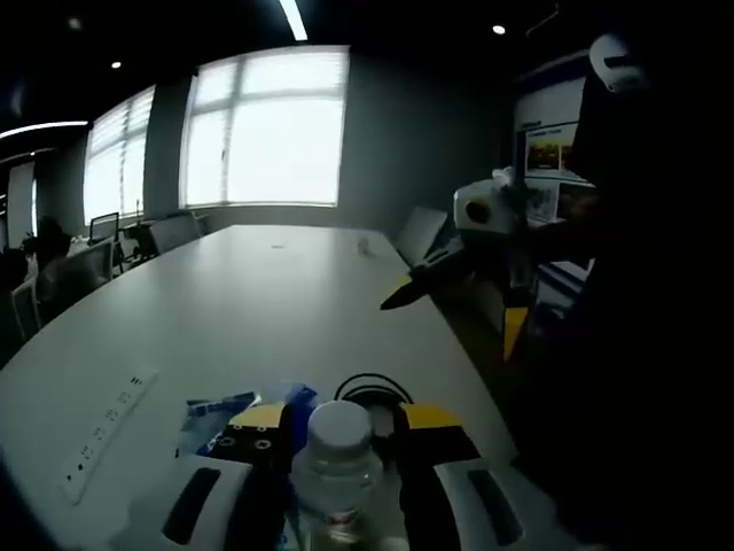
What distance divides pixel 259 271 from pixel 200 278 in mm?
218

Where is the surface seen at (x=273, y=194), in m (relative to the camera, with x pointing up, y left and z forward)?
(0.878, 0.803, 2.048)

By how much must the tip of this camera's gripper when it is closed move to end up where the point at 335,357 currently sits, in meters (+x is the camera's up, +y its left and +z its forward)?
(-0.068, 0.040, 0.285)

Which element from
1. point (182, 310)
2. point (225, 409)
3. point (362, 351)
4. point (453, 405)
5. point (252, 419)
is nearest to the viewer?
point (252, 419)

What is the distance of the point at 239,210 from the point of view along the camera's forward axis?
206.4 centimetres

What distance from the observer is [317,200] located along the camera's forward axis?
6.749ft

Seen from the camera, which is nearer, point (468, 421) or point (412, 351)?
point (468, 421)

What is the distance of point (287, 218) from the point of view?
2089 millimetres

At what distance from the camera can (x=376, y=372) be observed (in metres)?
0.380

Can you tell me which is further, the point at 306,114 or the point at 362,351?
the point at 306,114

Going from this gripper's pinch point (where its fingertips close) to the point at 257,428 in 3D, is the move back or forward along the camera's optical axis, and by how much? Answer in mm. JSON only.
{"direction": "back", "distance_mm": 45}

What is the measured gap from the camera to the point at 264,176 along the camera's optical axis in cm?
196.9

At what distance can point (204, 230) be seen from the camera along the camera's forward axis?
2.118 meters

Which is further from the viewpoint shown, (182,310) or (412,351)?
(182,310)

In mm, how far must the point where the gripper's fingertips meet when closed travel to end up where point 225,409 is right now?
256

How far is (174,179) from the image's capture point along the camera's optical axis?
1.829 metres

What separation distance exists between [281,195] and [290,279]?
1.655 meters

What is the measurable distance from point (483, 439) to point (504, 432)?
37mm

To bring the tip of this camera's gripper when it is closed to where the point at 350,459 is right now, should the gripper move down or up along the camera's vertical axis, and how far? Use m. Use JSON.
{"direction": "down", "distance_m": 0.023}

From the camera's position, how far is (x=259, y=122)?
1727mm

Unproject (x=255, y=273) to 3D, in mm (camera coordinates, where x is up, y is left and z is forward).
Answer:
(49, 342, 744)

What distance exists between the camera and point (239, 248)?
1.027 meters

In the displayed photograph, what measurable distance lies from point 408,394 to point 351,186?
74.39 inches

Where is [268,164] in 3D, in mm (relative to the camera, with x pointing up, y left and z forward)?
(1144, 837, 1923)

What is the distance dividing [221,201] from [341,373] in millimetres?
2396

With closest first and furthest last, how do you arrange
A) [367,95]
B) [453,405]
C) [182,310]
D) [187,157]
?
[453,405] → [182,310] → [367,95] → [187,157]

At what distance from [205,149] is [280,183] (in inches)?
38.33
